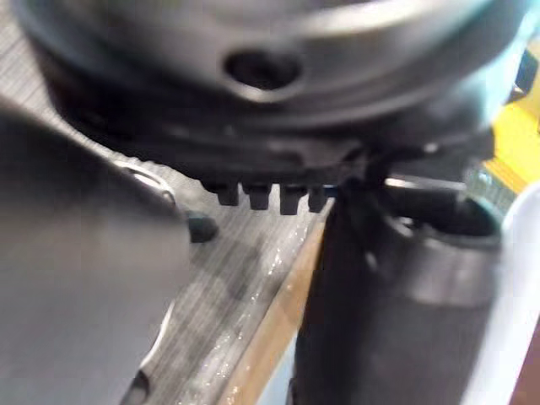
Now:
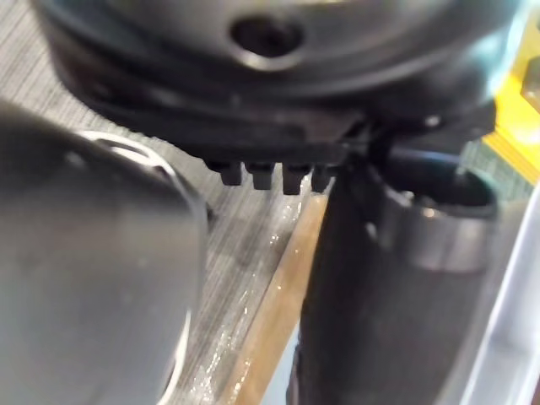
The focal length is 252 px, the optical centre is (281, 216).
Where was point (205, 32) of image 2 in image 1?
moved
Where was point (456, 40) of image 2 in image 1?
moved
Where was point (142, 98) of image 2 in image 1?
on the gripper
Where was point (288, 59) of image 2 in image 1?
moved
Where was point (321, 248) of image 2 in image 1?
on the gripper
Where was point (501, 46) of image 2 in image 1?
moved
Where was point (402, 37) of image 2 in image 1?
moved
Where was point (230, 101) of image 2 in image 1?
on the gripper
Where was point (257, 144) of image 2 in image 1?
on the gripper
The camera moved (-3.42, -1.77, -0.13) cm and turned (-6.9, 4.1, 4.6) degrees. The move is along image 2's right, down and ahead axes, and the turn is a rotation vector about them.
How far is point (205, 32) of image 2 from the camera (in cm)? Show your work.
Match in image 1: it moved, so can't triangulate
Depth ~ 4.0 cm
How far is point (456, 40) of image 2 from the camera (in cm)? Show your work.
Match in image 1: it moved, so can't triangulate
Depth ~ 4.0 cm
